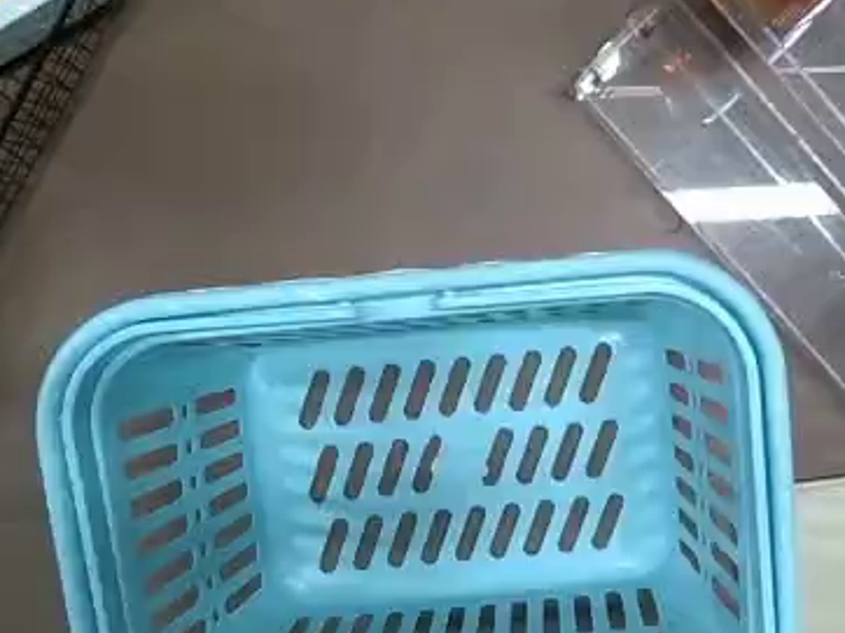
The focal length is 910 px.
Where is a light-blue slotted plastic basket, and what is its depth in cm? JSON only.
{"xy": [477, 501], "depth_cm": 56.9}
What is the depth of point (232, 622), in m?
0.507
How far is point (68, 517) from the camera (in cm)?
38.9
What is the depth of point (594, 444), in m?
0.564
